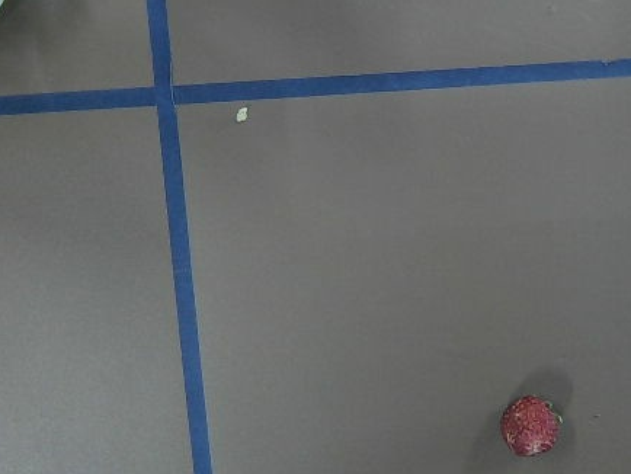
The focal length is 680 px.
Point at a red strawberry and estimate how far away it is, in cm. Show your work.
Location: (531, 423)
Edge pixels: (508, 443), (552, 410)
Size in pixels = √((552 - 508)² + (443 - 410)²) = 55 px
Physical size ≈ 3.0 cm
Depth = focal length × physical size / size in pixels = 680 × 3.0 / 55 = 37.1 cm
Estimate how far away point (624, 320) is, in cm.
38.0
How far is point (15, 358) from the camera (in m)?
0.360
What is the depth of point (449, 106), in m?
0.361
